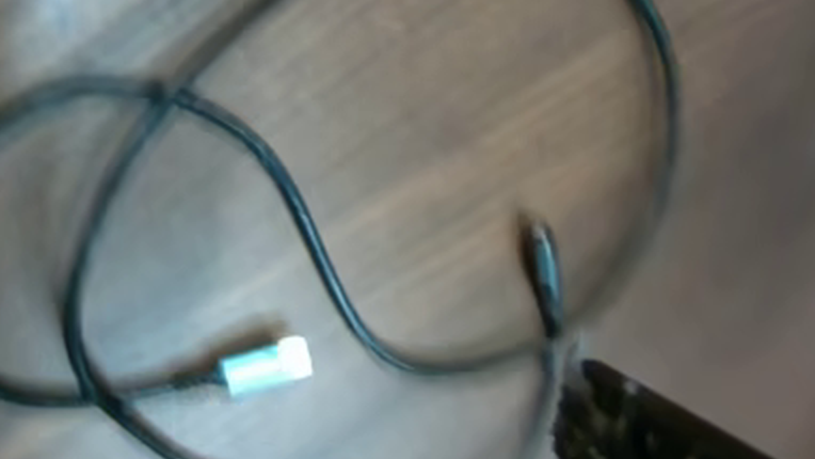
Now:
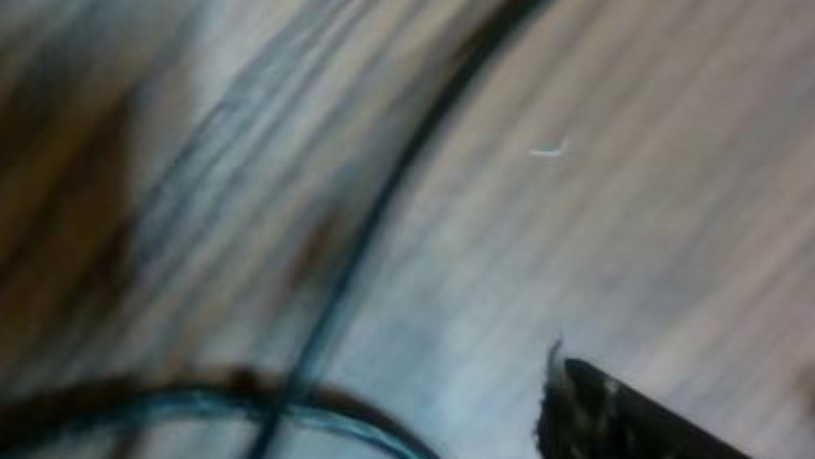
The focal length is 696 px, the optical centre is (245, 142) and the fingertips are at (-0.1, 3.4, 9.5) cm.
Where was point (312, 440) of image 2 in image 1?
[186, 139]
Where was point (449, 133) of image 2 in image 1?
out of view
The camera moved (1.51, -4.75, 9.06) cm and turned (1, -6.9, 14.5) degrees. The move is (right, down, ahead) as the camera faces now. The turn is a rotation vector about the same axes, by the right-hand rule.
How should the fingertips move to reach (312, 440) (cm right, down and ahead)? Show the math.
In image 1: (186, 139)
Lens distortion: small
Without the rotation = (186, 139) rotated by (-1, 6.9, -14.5) degrees = (272, 155)
Shift in y = 155 - 440 = -285 px
Pixels from centre = 155 - 142 = 13 px
Depth = (focal length * move down - pixels from centre * move ahead) / shift = (696 * (-4.75) - 13 * 9.06) / (-285) = (-3306 - 117.78) / (-285) = -3423.78 / (-285) = 12.0 cm
Right of the camera = (x - centre x) * depth / focal length = (312 - 245) * 12.0 / 696 = 1.2 cm
Down from the camera = (y - centre y) * depth / focal length = (440 - 142) * 12.0 / 696 = 5.1 cm
From the fingertips = (right, down, depth) - fingertips = (1.2, 5.1, 12.0) - (-0.1, 3.4, 9.5) = (1.3, 1.7, 2.5) cm
If I closed now, would that point be between the fingertips? no
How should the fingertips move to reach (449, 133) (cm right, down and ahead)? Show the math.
In image 1: out of view, so can't triangulate
Depth ~ 12.1 cm
Right of the camera = (x - centre x) * depth / focal length = (449 - 245) * 12.1 / 696 = 3.5 cm
Down from the camera = (y - centre y) * depth / focal length = (133 - 142) * 12.1 / 696 = -0.2 cm
From the fingertips = (right, down, depth) - fingertips = (3.5, -0.2, 12.1) - (-0.1, 3.4, 9.5) = (3.6, -3.6, 2.6) cm
If I closed now, would that point be between the fingertips? no
